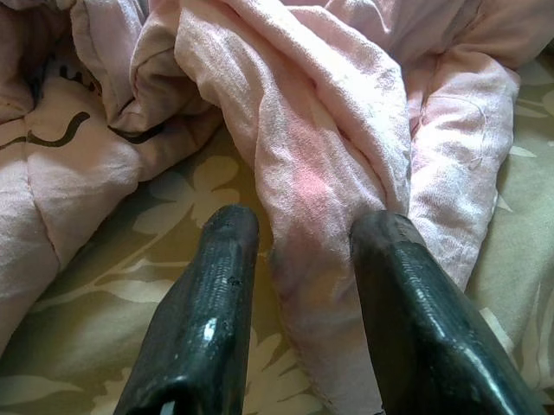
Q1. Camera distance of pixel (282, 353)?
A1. ~12.8 cm

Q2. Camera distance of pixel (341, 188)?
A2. ~8.9 cm

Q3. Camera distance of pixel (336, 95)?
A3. ~9.8 cm

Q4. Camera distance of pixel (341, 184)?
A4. ~9.0 cm

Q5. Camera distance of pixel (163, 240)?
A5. ~13.9 cm

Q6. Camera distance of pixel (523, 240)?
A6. ~14.1 cm

